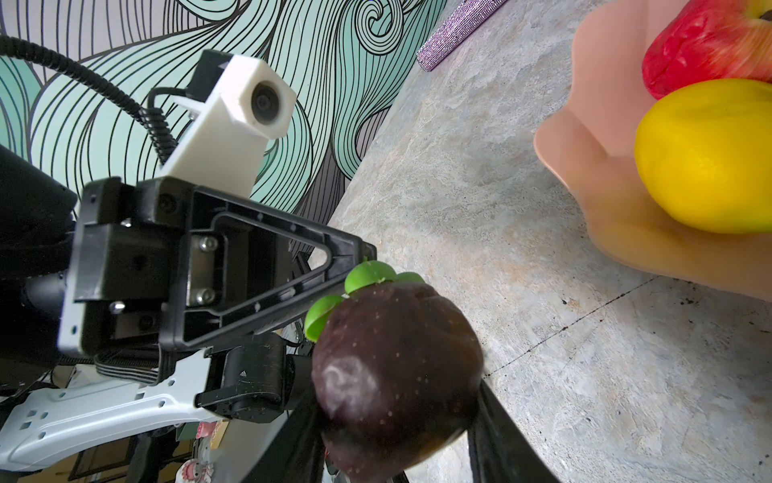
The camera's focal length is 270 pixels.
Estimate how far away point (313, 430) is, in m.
0.07
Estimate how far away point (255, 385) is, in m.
0.29
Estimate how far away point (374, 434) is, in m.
0.07
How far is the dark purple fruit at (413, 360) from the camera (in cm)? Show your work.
True span: about 4.7 cm
Edge pixels: (324, 412), (471, 328)
Apparent span = sqrt((471 - 324)^2 + (412 - 328)^2) = 169 px
Depth = focal length * true span / apparent span = 270 * 4.7 / 169 = 7.5 cm
